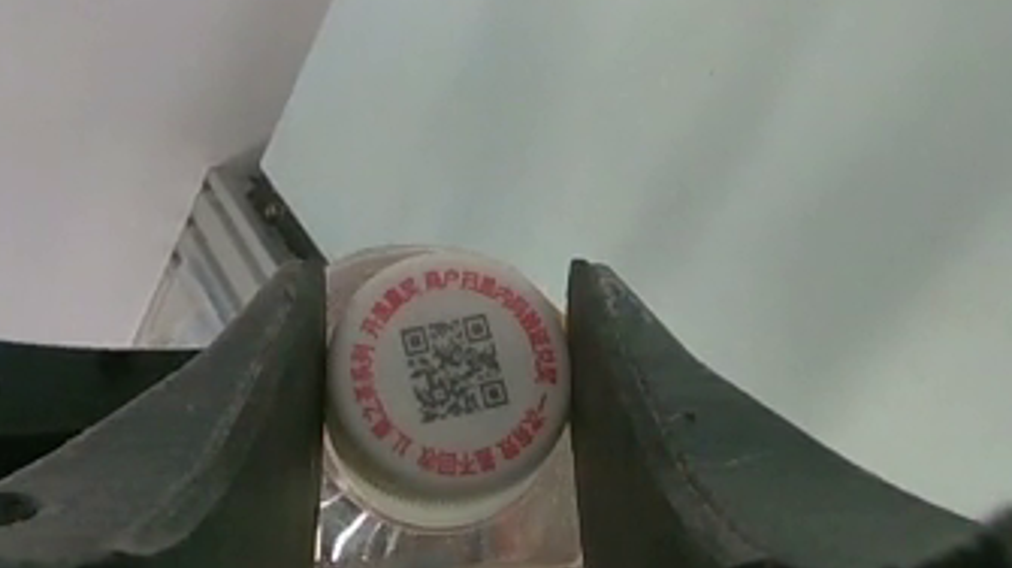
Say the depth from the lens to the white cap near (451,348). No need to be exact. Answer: 13 cm
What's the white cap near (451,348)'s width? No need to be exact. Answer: 3 cm
